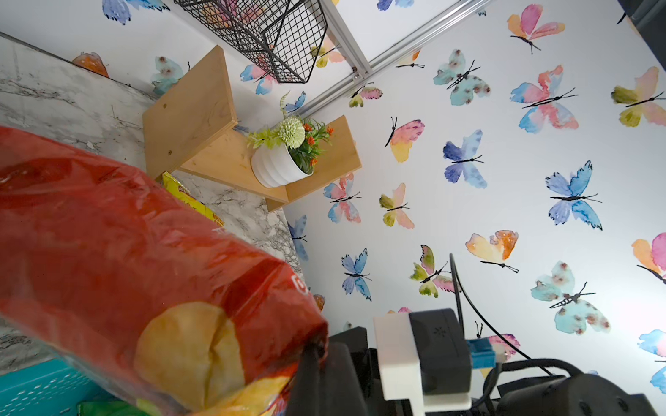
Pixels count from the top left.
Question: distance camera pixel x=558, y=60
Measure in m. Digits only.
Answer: 0.688

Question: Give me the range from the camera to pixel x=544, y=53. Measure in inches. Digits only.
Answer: 27.5

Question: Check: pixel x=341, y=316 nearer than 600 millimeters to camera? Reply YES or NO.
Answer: NO.

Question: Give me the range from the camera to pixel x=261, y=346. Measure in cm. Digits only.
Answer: 8.1

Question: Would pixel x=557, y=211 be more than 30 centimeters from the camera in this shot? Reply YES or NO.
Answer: YES.

